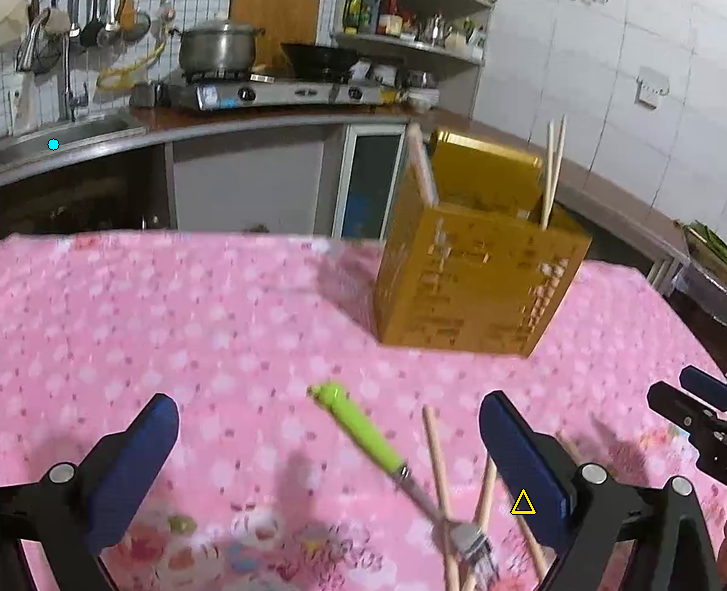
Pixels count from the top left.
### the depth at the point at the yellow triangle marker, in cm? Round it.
8 centimetres.

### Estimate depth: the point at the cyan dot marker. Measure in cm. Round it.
63 centimetres.

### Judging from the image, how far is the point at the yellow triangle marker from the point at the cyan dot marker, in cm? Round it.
108 centimetres.

